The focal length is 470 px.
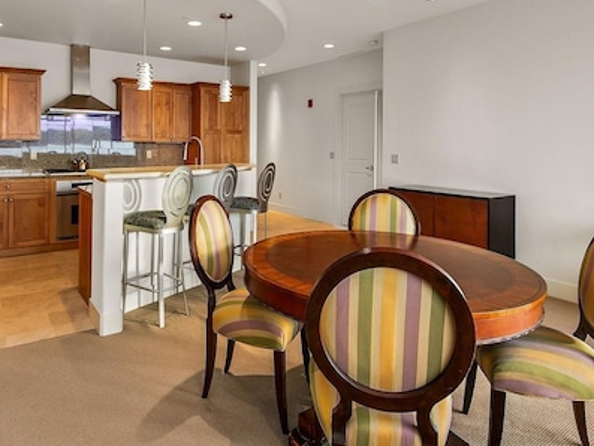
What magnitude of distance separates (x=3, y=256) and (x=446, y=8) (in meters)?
5.43

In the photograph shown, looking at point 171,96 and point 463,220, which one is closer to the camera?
point 463,220

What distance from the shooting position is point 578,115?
13.3ft

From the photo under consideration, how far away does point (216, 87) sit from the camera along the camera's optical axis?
6.49m

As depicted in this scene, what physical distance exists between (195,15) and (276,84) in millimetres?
4484

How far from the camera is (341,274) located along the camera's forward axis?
133 cm

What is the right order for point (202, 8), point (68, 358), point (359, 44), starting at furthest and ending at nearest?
point (359, 44)
point (202, 8)
point (68, 358)

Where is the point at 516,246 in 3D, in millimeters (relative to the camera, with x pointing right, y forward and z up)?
(2026, 4577, -204)

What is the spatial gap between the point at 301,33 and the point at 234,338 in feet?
14.6

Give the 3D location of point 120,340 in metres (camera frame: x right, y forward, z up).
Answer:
(-1.17, 3.05, -0.77)

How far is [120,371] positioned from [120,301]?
0.68 meters

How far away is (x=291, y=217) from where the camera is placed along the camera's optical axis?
8.37 m

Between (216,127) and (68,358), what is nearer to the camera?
(68,358)

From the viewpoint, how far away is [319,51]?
6636mm

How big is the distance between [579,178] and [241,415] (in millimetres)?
3439

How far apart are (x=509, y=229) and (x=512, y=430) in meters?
2.54

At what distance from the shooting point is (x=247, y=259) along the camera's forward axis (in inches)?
83.4

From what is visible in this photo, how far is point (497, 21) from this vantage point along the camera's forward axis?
4489 mm

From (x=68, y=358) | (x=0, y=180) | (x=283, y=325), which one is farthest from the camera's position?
(x=0, y=180)

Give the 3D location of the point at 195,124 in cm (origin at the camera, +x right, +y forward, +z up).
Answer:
(-147, 652, 141)

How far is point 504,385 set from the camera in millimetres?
1812

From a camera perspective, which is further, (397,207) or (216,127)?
(216,127)

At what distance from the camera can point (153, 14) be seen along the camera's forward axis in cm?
424
